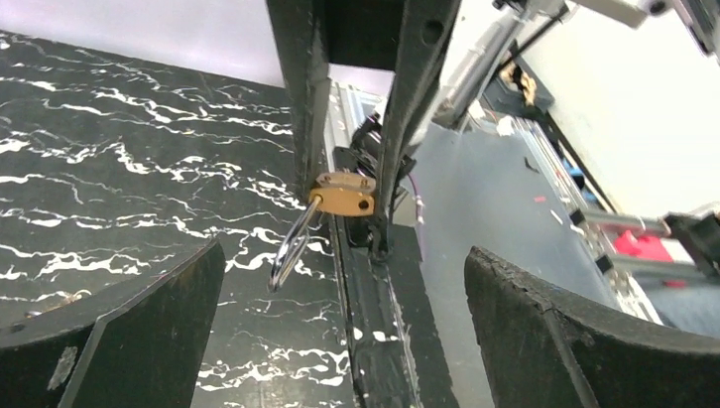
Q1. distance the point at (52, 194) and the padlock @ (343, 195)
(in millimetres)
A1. Estimated: 459 millimetres.

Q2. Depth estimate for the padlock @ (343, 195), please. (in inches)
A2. The depth is 7.6 inches.

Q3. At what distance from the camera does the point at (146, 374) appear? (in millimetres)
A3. About 93 millimetres.

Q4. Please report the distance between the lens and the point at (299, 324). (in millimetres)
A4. I'd say 498 millimetres.

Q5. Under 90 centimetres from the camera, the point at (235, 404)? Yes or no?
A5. Yes

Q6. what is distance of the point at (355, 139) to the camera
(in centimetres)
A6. Estimated at 58.1 centimetres.

